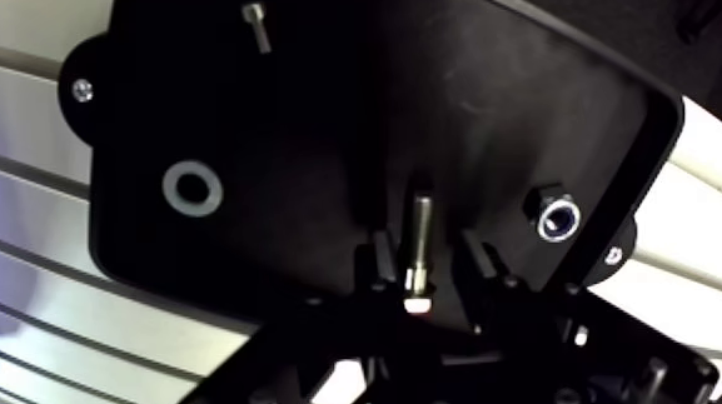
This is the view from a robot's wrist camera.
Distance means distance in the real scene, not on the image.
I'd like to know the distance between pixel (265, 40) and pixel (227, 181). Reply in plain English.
The real-world distance between pixel (265, 40) and pixel (227, 181) is approximately 0.055 meters.
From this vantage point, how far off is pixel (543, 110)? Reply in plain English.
The depth of pixel (543, 110) is 0.160 meters.
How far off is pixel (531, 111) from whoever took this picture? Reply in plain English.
In this image, the depth of pixel (531, 111) is roughly 0.160 meters.
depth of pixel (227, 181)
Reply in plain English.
Pixel (227, 181) has a depth from the camera of 0.170 meters.
